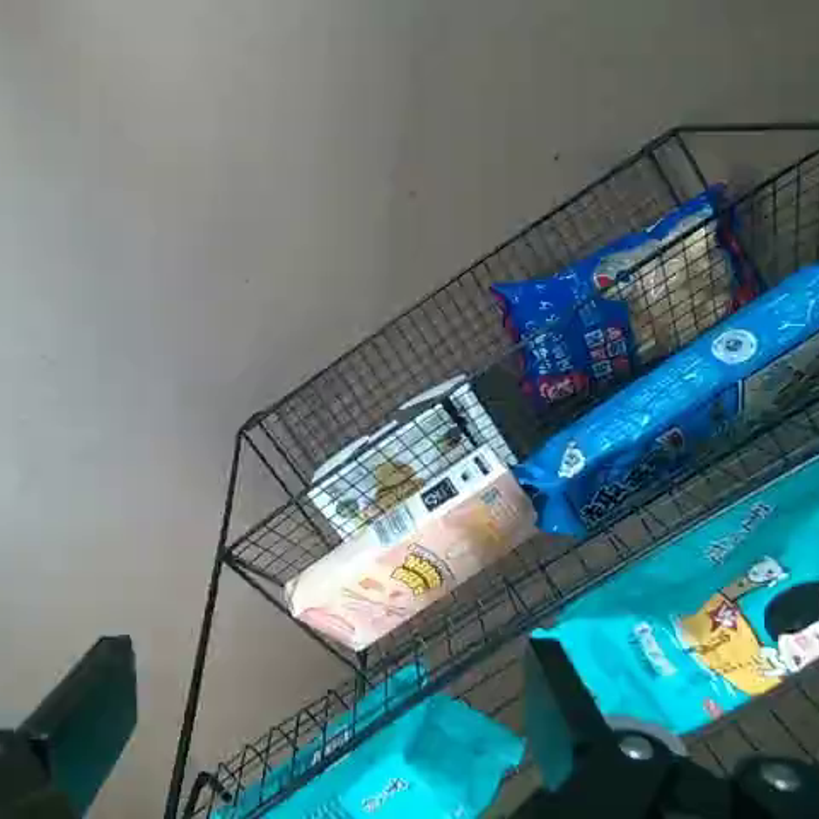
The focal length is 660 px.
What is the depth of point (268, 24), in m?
0.521
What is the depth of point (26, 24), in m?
0.530
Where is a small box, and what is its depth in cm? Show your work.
Pixel: (468, 516)
Opposite edges: (312, 627), (517, 483)
Apparent size = sqrt((517 - 312)^2 + (627 - 483)^2) = 251 px
Actual size: about 15.0 cm
Distance from the camera = focal length * actual size / apparent size = 660 * 15.0 / 251 = 39.4 cm
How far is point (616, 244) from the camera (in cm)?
50.6
